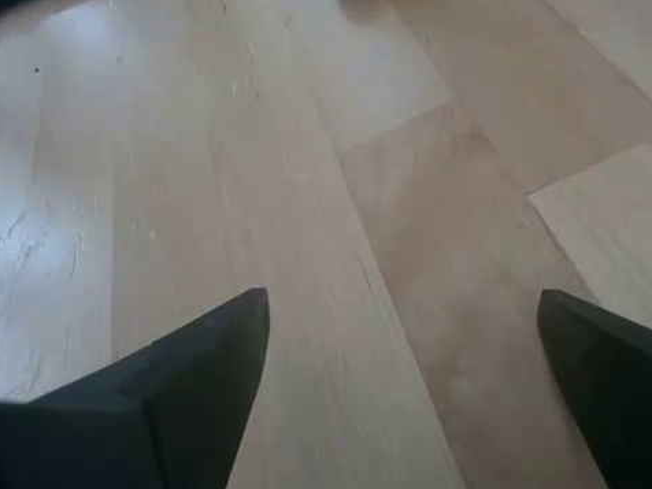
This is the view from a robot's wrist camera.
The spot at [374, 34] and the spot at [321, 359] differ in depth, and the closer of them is the spot at [321, 359].
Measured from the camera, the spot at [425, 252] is 12.8 centimetres away.
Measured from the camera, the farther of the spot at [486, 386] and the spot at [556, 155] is the spot at [556, 155].
